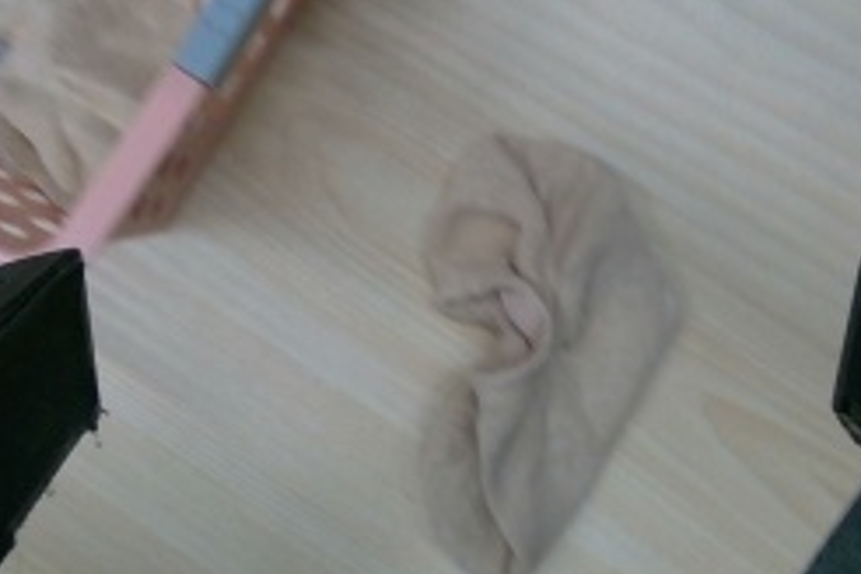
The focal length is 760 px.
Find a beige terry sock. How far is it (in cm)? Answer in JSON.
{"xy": [540, 264], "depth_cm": 25.6}
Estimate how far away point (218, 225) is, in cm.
26.5
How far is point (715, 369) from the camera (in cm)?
25.2
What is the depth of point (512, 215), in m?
0.26
